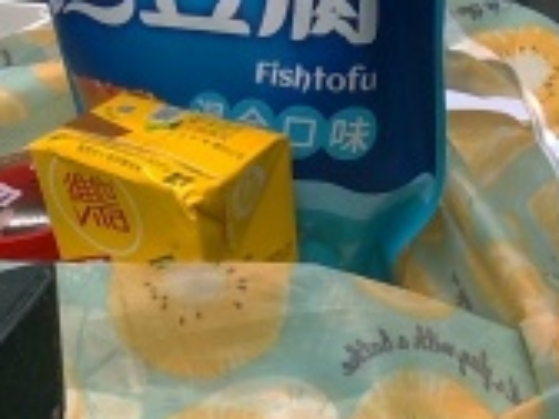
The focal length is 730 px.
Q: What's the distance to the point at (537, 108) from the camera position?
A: 214 mm
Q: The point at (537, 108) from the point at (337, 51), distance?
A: 60 mm
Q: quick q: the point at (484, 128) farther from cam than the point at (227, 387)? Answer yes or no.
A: yes
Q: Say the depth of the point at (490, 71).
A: 219 mm
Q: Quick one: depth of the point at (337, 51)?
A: 205 mm
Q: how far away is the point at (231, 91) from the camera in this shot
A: 222 mm
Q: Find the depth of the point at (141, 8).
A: 228 mm
